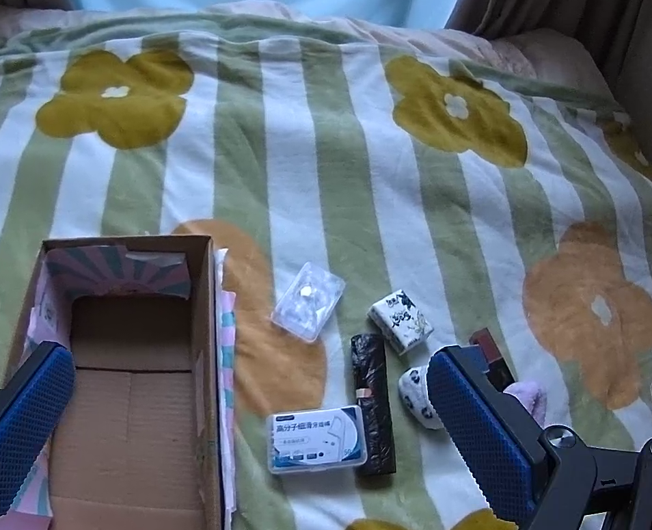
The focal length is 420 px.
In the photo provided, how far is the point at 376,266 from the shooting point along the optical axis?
50.7 cm

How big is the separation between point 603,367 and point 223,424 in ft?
1.590

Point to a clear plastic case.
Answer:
(309,299)

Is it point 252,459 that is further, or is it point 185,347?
point 185,347

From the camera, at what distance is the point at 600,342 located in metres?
0.489

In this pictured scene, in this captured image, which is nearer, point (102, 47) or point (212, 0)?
point (102, 47)

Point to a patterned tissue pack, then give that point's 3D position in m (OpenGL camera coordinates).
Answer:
[401,321], at (0.082, -0.060, -0.450)

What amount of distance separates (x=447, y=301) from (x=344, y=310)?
0.131 m

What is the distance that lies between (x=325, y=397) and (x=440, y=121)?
46.3 cm

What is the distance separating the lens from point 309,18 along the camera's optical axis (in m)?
0.715

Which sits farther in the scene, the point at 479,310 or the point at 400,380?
the point at 479,310

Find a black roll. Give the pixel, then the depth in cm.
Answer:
(372, 403), 39.6 cm

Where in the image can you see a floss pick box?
[316, 440]

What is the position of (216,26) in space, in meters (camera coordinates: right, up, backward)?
(-0.182, 0.426, -0.651)

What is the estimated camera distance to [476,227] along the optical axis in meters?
0.555

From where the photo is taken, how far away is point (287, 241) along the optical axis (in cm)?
50.0

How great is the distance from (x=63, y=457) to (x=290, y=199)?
395 mm

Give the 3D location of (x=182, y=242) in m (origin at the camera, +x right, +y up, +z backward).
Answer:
(-0.127, 0.020, -0.360)

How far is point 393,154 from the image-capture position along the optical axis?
0.566 meters

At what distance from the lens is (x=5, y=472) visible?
6.2cm

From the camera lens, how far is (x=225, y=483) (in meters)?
0.254
